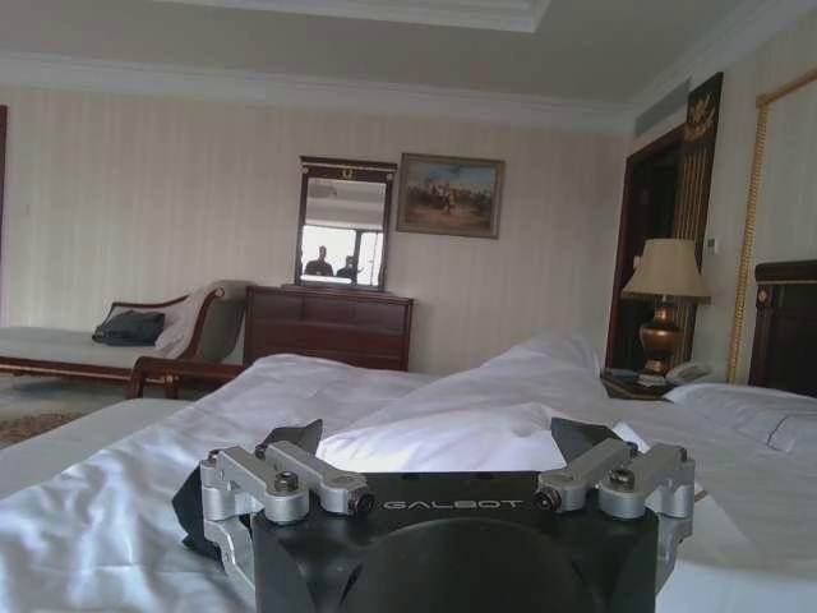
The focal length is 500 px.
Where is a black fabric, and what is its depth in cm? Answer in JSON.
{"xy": [132, 328], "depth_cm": 339.8}
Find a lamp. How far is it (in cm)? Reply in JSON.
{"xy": [668, 273], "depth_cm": 255.3}
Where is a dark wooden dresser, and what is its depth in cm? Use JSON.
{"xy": [359, 328], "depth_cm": 348.9}
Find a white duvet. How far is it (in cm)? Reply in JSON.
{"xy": [89, 537], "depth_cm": 60.8}
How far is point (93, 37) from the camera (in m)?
3.43
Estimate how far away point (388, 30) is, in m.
3.03
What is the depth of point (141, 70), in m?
3.87
